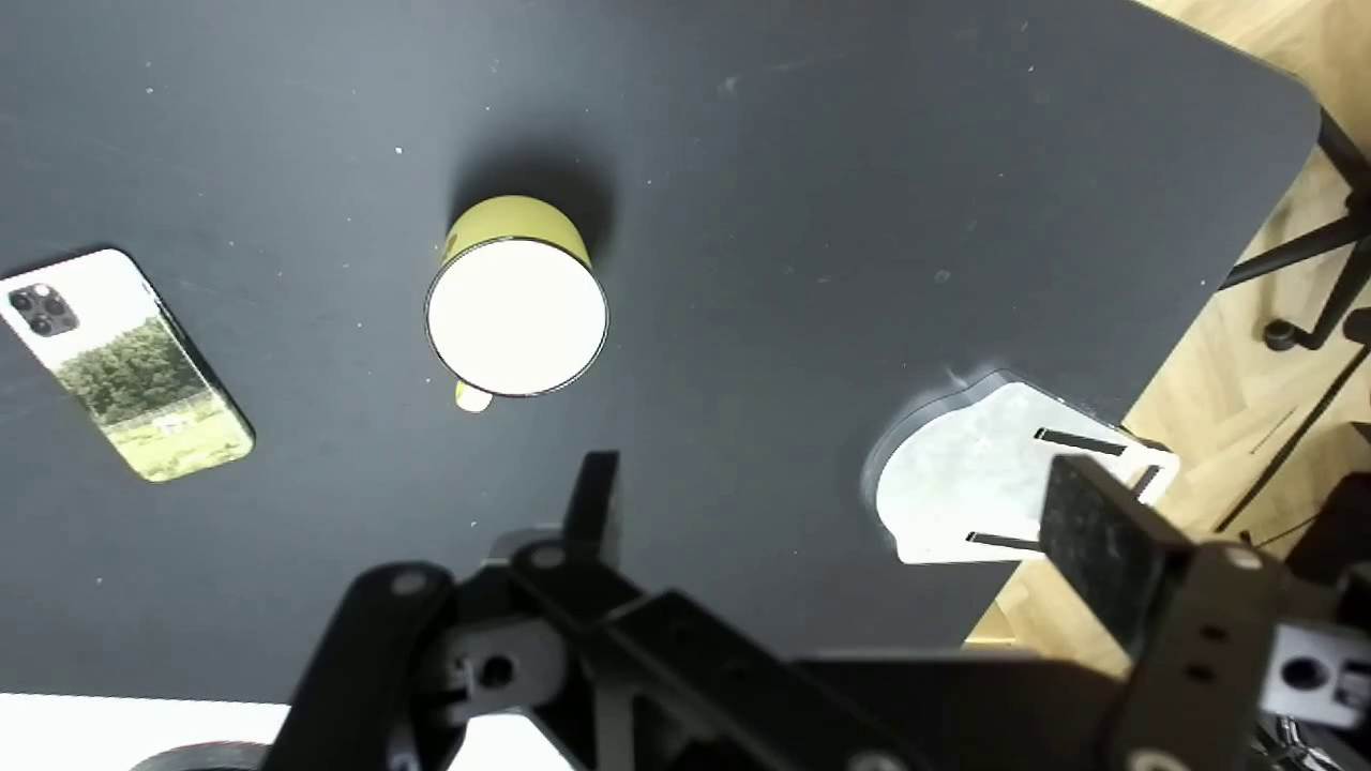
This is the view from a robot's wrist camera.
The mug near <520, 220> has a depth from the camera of 16.7 inches.
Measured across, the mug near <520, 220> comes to 3.6 inches.
